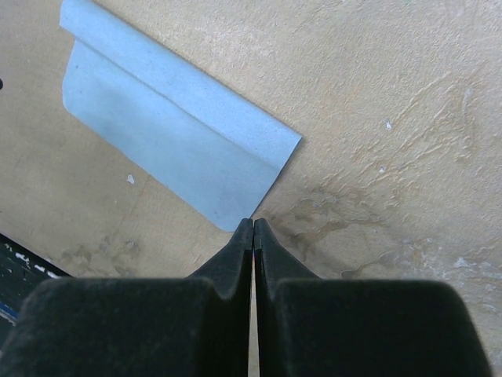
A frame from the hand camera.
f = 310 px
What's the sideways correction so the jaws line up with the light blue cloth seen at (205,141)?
left: 2.5 centimeters
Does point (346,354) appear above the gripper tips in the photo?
no
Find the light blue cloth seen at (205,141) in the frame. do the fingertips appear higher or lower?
lower
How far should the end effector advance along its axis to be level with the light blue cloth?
4.0 centimeters
